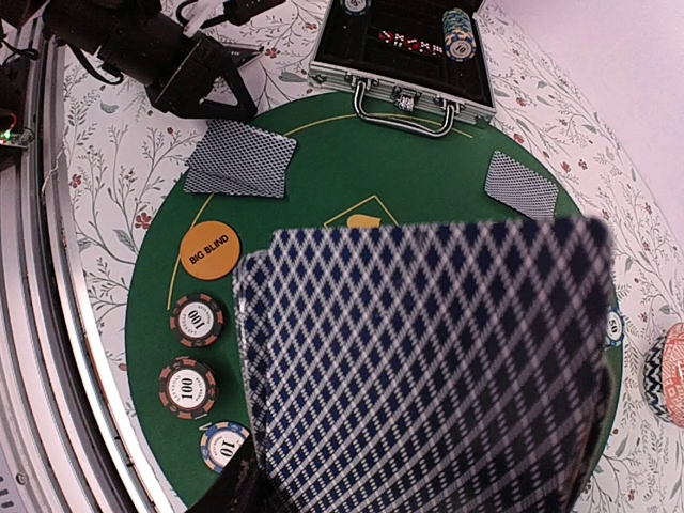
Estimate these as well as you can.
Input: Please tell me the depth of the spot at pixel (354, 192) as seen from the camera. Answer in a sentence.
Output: In this image, the depth of the spot at pixel (354, 192) is roughly 31.5 cm.
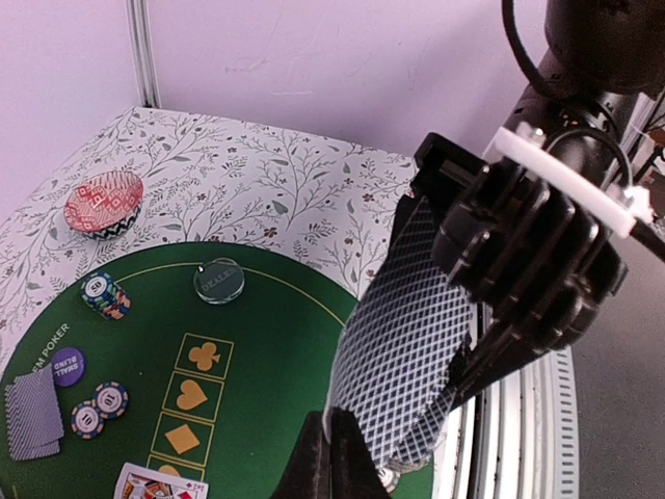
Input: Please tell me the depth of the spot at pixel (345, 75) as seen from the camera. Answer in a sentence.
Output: In this image, the depth of the spot at pixel (345, 75) is roughly 60.5 cm.
